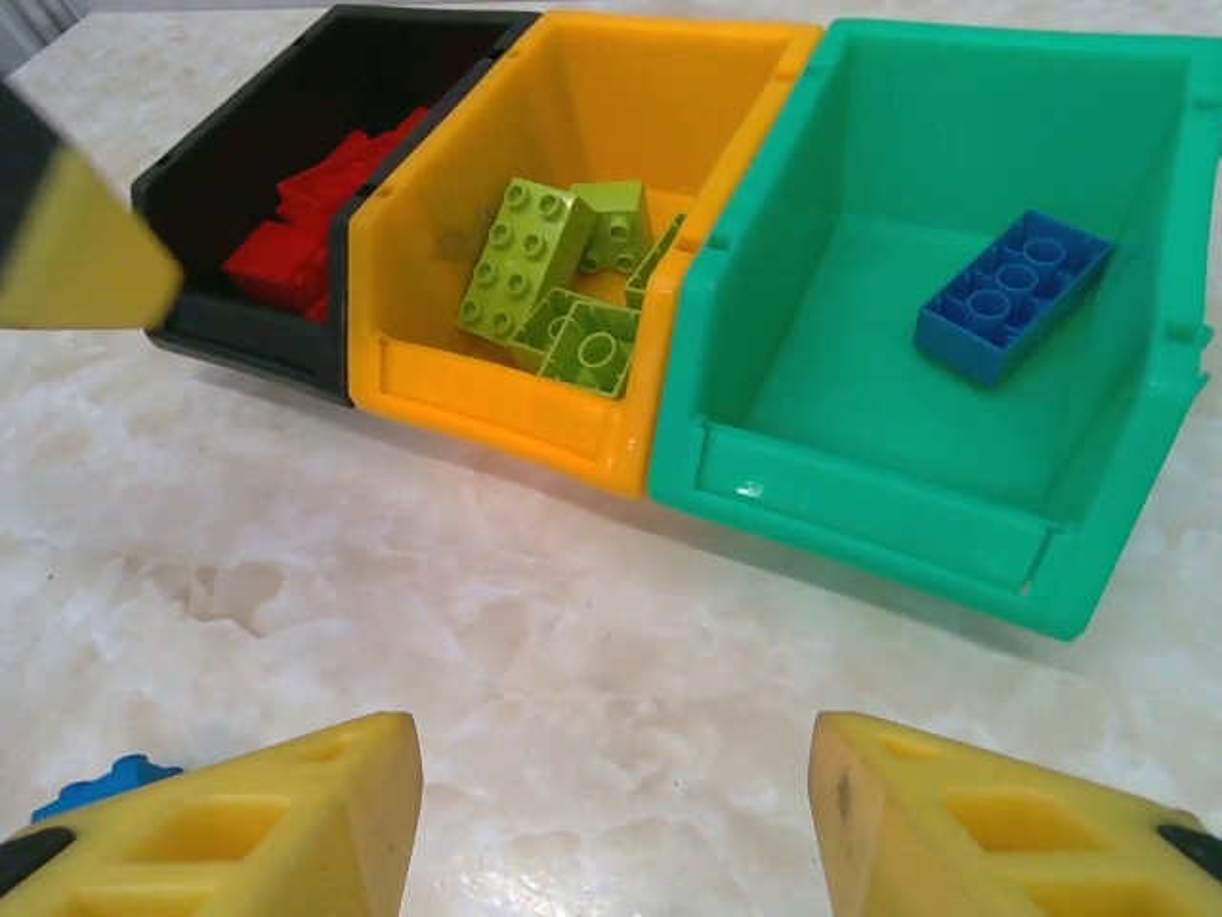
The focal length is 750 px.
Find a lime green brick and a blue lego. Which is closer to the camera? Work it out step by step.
Lime green brick: pixel (541, 230), depth ~ 29.4 cm
Blue lego: pixel (986, 319), depth ~ 24.7 cm
Depths: 24.7 < 29.4
Closer to the camera: blue lego
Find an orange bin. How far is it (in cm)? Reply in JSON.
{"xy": [663, 104], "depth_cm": 31.0}
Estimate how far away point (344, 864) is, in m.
0.069
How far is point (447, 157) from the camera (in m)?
0.274
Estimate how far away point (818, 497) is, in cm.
20.6
